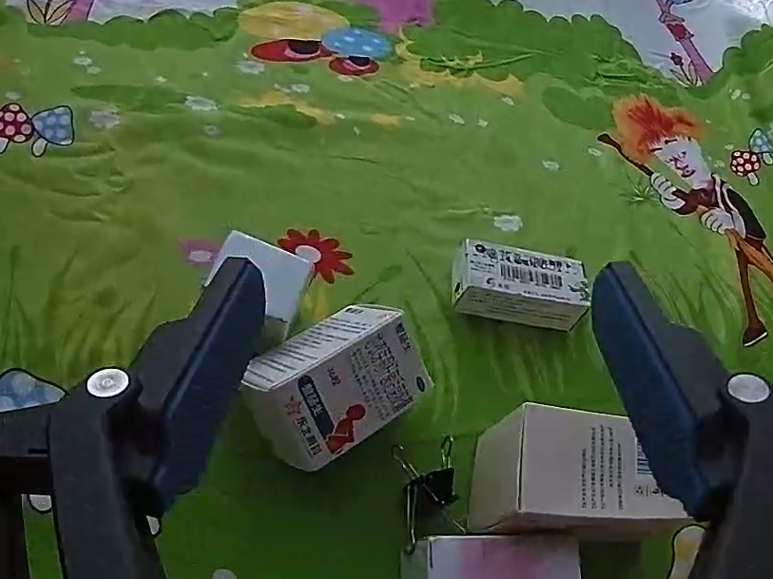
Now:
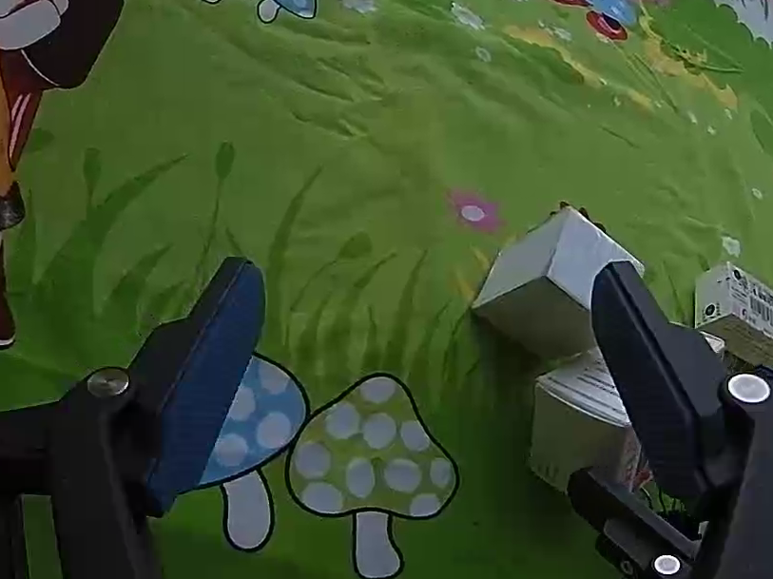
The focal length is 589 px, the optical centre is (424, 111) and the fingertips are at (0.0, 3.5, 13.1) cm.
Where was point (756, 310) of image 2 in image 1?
[510, 276]
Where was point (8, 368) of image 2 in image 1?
out of view
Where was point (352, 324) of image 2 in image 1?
[103, 351]
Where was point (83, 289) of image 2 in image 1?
out of view
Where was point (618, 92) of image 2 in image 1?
[359, 121]
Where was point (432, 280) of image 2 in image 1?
[164, 311]
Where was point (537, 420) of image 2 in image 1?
[250, 405]
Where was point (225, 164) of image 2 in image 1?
[16, 259]
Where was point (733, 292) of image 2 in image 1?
[473, 265]
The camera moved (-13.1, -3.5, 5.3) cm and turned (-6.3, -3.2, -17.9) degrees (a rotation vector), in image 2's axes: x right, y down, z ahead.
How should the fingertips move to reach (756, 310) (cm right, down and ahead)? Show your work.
Match in image 1: (510, 276)
Lens distortion: too large to triangulate
Estimated depth ≈ 25.4 cm
Right of the camera ≈ 17.0 cm
Down from the camera ≈ 10.2 cm
From the fingertips = (right, down, depth) - fingertips = (17.0, 10.2, 25.4) - (0.0, 3.5, 13.1) = (17.0, 6.7, 12.3) cm
Between the fingers? no
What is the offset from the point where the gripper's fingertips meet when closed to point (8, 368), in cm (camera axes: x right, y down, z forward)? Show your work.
Match in image 1: out of view, so can't triangulate
Estimated depth ≈ 12.3 cm
Right of the camera ≈ -11.8 cm
Down from the camera ≈ 7.2 cm
From the fingertips = (right, down, depth) - fingertips = (-11.8, 7.2, 12.3) - (0.0, 3.5, 13.1) = (-11.8, 3.7, -0.8) cm
Between the fingers? no
